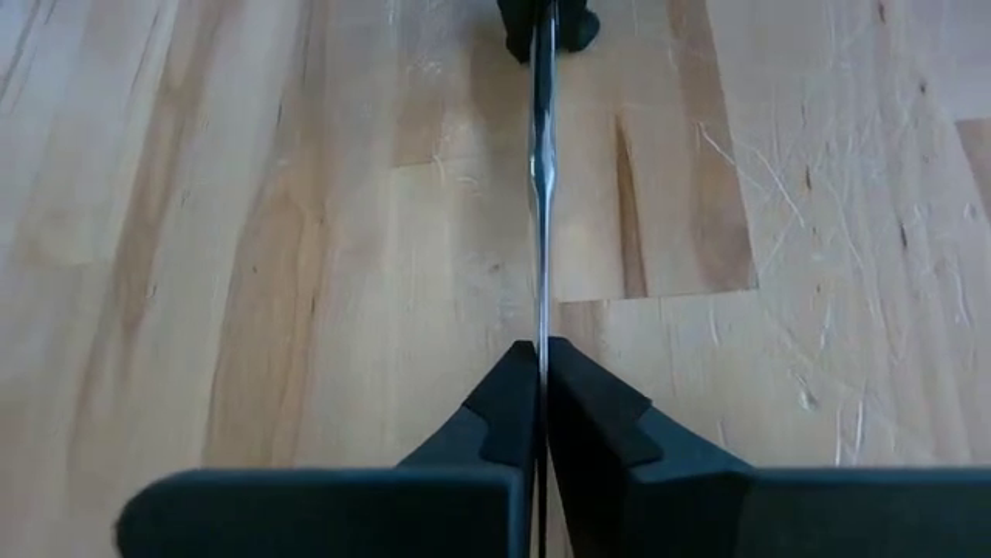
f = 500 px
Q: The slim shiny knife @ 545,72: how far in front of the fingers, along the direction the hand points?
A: 46 millimetres
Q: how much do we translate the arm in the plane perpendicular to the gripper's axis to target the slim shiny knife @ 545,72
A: Right by 2 millimetres and up by 61 millimetres
